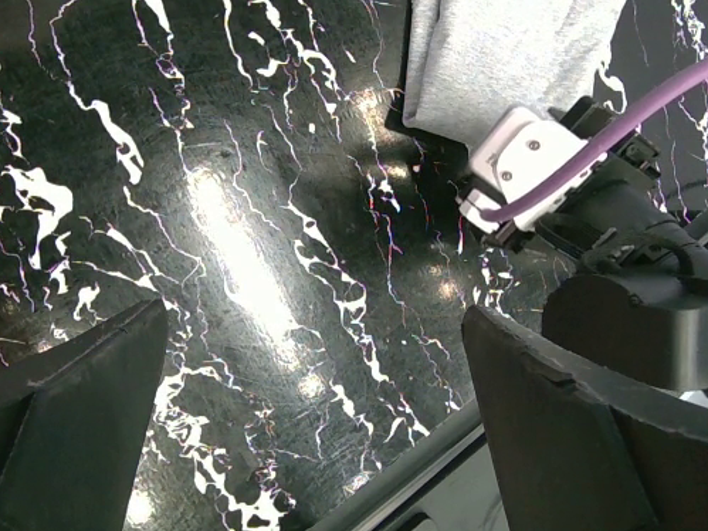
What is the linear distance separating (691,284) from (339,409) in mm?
242

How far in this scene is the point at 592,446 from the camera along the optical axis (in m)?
0.09

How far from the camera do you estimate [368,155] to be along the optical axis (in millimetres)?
400

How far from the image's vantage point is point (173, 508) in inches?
14.04

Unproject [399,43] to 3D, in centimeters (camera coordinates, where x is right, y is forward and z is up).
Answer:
(3.3, 40.3, 16.3)

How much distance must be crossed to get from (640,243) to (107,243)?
299mm

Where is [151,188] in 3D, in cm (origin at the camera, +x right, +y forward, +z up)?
(-12.4, 33.0, 4.7)

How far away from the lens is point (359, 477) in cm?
42.5

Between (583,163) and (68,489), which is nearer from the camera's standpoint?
(68,489)

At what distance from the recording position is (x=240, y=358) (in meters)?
0.37

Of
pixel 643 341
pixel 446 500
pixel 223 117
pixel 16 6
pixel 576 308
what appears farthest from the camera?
pixel 446 500

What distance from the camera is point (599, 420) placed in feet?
0.28

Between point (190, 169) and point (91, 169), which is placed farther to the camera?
point (190, 169)

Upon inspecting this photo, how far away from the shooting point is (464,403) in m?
0.47

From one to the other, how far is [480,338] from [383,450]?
1.036 ft

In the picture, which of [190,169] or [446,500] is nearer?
[190,169]

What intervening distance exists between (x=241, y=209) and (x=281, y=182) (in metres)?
0.03

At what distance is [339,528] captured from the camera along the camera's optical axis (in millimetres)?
425

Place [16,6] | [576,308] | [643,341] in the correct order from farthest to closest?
[16,6] > [576,308] > [643,341]

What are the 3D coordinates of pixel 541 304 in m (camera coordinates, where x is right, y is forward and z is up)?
(0.165, 0.499, -0.034)

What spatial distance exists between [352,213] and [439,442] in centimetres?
20.4

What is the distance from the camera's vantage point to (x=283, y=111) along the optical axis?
0.37 m

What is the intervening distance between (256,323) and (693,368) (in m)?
0.25
